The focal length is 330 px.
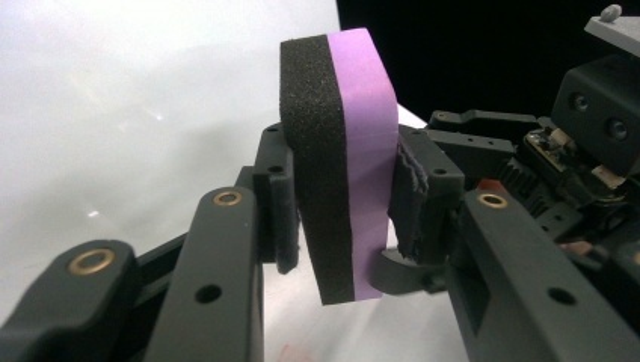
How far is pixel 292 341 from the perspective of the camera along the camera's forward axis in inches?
8.15

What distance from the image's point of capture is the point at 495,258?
0.062 metres

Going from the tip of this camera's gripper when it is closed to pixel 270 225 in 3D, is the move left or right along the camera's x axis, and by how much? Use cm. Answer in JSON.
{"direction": "left", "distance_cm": 1.8}

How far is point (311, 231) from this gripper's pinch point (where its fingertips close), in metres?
0.024

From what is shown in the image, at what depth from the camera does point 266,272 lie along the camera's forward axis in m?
0.233

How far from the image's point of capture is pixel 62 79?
16.8cm

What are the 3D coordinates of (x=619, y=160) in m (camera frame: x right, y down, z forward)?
(0.123, -0.009, 0.134)

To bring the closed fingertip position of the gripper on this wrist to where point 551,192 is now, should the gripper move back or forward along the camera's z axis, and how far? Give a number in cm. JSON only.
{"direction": "forward", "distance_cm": 4.0}

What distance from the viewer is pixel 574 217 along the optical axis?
0.435ft

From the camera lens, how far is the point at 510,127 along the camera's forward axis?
0.174m

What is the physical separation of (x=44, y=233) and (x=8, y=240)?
0.044ft

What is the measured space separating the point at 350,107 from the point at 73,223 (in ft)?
0.561

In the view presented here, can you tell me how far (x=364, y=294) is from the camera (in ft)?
0.479

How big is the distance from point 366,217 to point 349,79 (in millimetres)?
46

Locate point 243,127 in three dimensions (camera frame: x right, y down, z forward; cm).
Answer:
(-5.5, -3.9, 23.8)

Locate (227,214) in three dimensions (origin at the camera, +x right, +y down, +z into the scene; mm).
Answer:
(-21, 7, 72)

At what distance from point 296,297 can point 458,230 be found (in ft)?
0.564

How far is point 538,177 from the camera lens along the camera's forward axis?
15.5 cm

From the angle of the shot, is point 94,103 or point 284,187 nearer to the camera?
point 284,187

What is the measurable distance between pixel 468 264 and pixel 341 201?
4.3cm

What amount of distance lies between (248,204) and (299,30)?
23.0 centimetres

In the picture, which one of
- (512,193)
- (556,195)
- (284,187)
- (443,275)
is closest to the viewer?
(284,187)

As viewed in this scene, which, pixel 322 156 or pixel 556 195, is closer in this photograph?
pixel 322 156

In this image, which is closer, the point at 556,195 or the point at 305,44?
the point at 305,44

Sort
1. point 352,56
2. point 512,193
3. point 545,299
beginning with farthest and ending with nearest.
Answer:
point 512,193 → point 352,56 → point 545,299

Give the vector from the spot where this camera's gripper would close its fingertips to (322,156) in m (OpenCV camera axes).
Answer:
(-0.004, -0.003, -0.010)

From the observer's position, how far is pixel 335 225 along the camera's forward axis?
0.113 metres
